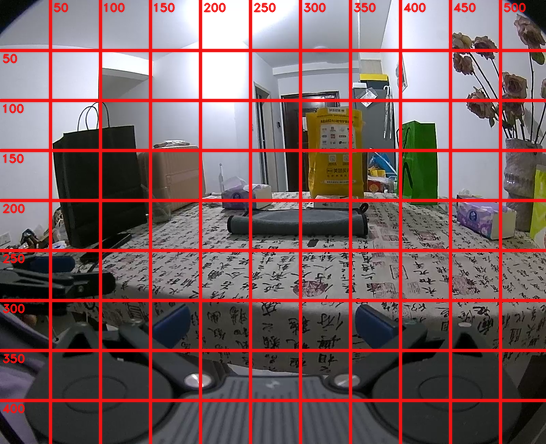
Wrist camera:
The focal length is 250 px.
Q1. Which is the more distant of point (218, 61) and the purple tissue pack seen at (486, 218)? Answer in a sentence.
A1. I think point (218, 61).

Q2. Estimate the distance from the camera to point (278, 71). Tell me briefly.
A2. Close to 4049mm.

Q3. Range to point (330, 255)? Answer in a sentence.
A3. Point (330, 255) sits about 394mm away.

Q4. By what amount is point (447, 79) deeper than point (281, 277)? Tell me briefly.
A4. 584mm, approximately.

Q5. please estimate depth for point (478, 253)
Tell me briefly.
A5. 340mm from the camera.

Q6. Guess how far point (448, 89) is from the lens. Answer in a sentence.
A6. That's 953mm.

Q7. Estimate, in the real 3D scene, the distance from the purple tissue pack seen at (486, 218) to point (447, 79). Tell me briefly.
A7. 1145mm

